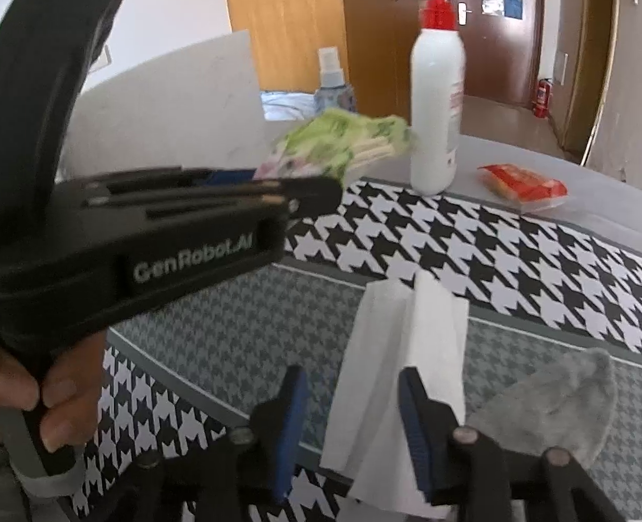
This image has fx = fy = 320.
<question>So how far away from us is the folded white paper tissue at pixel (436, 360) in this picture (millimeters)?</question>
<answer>Looks like 132 mm.</answer>
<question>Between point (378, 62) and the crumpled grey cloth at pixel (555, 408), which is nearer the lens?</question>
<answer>the crumpled grey cloth at pixel (555, 408)</answer>
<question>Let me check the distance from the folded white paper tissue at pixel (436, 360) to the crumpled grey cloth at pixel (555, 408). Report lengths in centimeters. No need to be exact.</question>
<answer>About 7 cm apart.</answer>
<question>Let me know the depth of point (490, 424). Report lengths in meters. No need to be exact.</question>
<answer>Its depth is about 0.12 m.</answer>
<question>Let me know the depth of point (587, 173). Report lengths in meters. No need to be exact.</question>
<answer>It's roughly 0.28 m from the lens.</answer>
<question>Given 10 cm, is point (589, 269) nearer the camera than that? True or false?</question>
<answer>false</answer>
